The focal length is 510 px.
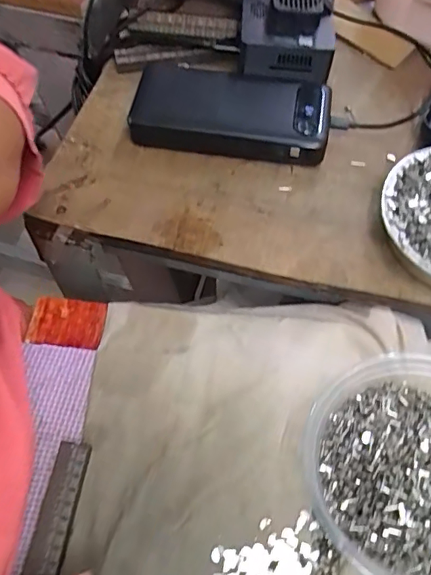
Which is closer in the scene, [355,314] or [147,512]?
[147,512]

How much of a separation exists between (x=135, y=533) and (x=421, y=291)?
0.244 m

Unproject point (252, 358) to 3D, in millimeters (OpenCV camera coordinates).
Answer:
(27, 51, 356)

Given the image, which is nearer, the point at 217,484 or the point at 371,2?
the point at 217,484

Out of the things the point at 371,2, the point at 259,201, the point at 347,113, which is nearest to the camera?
the point at 259,201

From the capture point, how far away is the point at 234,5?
1.555ft

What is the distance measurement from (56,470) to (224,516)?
0.105m

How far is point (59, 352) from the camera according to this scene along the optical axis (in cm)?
35.6

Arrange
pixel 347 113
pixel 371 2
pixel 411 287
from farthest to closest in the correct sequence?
pixel 371 2 > pixel 347 113 > pixel 411 287

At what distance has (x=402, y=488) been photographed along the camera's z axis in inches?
10.63

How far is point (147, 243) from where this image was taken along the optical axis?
371mm

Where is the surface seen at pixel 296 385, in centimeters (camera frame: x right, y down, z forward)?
(5.6, 6.8, 34.5)

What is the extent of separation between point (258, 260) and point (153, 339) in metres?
0.094

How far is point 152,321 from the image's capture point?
37.0 centimetres

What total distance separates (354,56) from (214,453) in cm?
37.5

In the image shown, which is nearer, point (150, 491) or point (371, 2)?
point (150, 491)

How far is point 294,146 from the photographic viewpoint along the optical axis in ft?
1.276

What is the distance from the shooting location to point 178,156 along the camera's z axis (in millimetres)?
413

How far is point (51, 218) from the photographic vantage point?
379 millimetres

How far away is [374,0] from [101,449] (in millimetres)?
473

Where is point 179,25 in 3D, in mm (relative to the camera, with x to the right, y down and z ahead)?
(-32, -239, 479)

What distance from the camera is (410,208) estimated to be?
13.76 inches

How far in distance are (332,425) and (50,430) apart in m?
0.180
